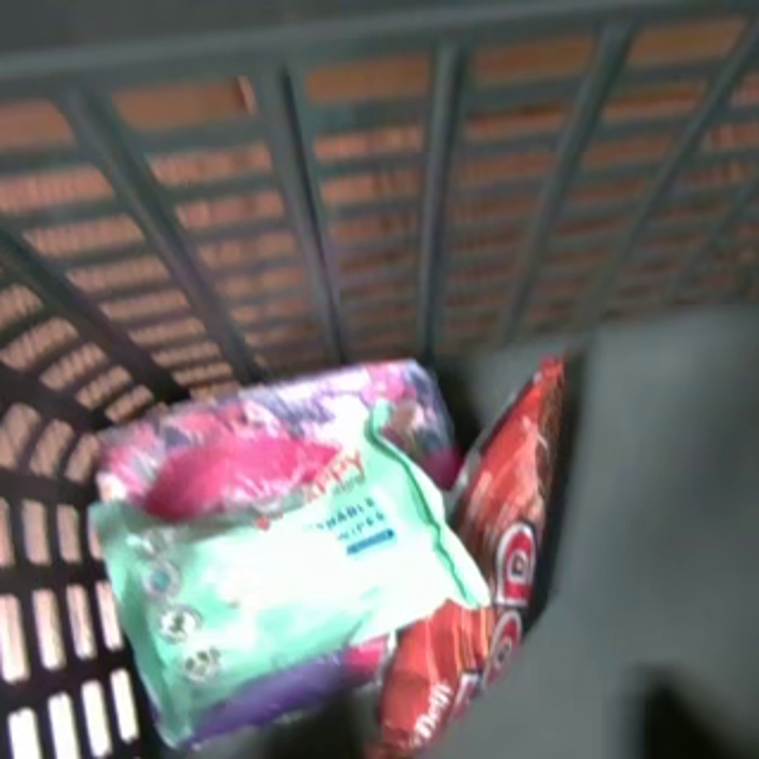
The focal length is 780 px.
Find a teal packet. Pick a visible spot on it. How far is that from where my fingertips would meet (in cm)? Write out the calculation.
Where the fingertips would meet: at (490, 703), depth ≈ 9.5 cm
Teal packet: at (258, 591), depth ≈ 25.1 cm
Forward = object depth - fingertip depth = 25.1 - 9.5 = 15.6 cm
Right of the fingertips ≈ -7.7 cm
Down from the fingertips ≈ 1.9 cm
Total distance = √(forward² + right² + down²) = √(15.6² + (-7.7)² + 1.9²) = 17.5 cm
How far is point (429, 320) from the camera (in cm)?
29.7
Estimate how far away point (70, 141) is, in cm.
15.6
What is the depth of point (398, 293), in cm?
26.5
